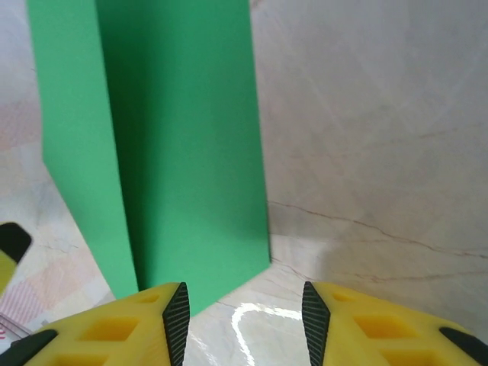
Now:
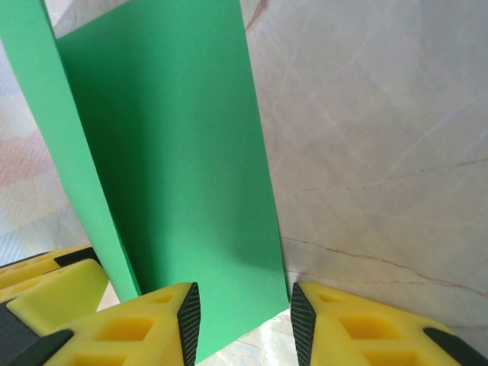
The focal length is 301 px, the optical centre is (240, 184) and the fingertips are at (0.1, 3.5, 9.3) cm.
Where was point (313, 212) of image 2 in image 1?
[297, 178]
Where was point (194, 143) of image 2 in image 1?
[193, 112]
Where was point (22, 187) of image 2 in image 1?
[6, 155]
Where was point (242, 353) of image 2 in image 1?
[221, 314]
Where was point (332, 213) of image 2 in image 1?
[313, 179]
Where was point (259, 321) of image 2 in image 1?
[240, 281]
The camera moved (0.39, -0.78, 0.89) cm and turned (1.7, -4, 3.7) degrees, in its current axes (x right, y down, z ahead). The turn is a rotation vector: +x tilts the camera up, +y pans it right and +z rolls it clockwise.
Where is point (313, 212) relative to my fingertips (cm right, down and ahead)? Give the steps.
In image 1: (297, 178)
Lens distortion: small
Without the rotation = (297, 178) rotated by (-1.7, 4, -3.7) degrees = (319, 182)
Disparity in y = 182 - 212 = -30 px
Pixels from centre = 182 - 184 = -2 px
Depth = (focal length × move down - pixels from centre × move ahead) / disparity = (301 × (-0.78) - (-2) × 0.89) / (-30) = (-234.78 - (-1.78)) / (-30) = -233 / (-30) = 7.8 cm
Right of the camera = (x - centre x) × depth / focal length = (313 - 240) × 7.8 / 301 = 1.9 cm
Down from the camera = (y - centre y) × depth / focal length = (212 - 184) × 7.8 / 301 = 0.7 cm
From the fingertips = (right, down, depth) - fingertips = (1.9, 0.7, 7.8) - (0.1, 3.5, 9.3) = (1.8, -2.8, -1.5) cm
Between the fingers? no
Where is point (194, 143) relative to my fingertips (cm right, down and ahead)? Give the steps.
In image 1: (193, 112)
Lens distortion: small
Without the rotation = (193, 112) rotated by (-1.7, 4, -3.7) degrees = (210, 124)
Disparity in y = 124 - 143 = -19 px
Pixels from centre = 124 - 184 = -60 px
Depth = (focal length × move down - pixels from centre × move ahead) / disparity = (301 × (-0.78) - (-60) × 0.89) / (-19) = (-234.78 - (-53.4)) / (-19) = -181.38 / (-19) = 9.5 cm
Right of the camera = (x - centre x) × depth / focal length = (194 - 240) × 9.5 / 301 = -1.5 cm
Down from the camera = (y - centre y) × depth / focal length = (143 - 184) × 9.5 / 301 = -1.3 cm
From the fingertips = (right, down, depth) - fingertips = (-1.5, -1.3, 9.5) - (0.1, 3.5, 9.3) = (-1.6, -4.8, 0.2) cm
Between the fingers? no
